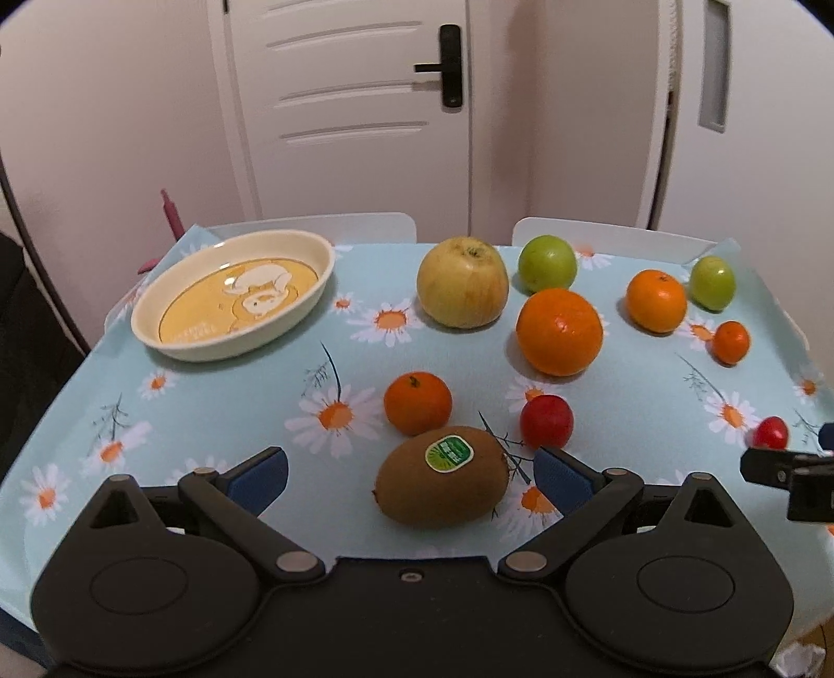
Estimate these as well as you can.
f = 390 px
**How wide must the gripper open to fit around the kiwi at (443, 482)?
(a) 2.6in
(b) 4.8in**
(a) 2.6in

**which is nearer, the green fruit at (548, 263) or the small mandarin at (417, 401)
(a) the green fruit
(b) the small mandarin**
(b) the small mandarin

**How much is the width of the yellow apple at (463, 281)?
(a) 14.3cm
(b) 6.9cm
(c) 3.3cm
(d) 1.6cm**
(b) 6.9cm

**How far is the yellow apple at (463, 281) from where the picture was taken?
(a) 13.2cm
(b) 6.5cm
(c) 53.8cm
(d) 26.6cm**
(d) 26.6cm

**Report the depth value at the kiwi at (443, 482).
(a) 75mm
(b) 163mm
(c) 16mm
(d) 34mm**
(b) 163mm

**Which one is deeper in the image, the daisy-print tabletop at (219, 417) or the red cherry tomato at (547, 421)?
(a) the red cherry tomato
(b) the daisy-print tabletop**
(b) the daisy-print tabletop

